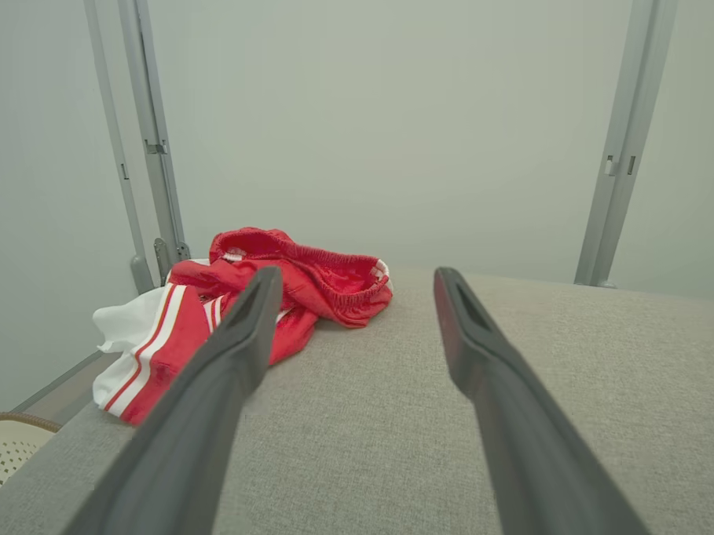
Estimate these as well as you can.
> Depth-wise, how much farther is the surface at (112, 246) than the garment at (302, 285) (inches)?
18.2 inches
> Depth-wise, how much farther is the surface at (428, 420) than the surface at (510, 503) (inches)?
9.4 inches
> Depth-wise, how much farther is the surface at (147, 52) than the surface at (569, 68) (inches)?
7.0 inches
> Depth-wise, how much farther is the surface at (126, 329) than the surface at (236, 354) (inches)?
11.2 inches
> Now find how far the surface at (569, 68) is from the garment at (302, 285). Report lengths in inches.
25.5 inches
> Determine the distance from the surface at (428, 420) to the surface at (147, 52). Report lengths in inches.
39.3 inches
> How far off is the surface at (126, 329) from the surface at (510, 503) (inches)?
15.3 inches
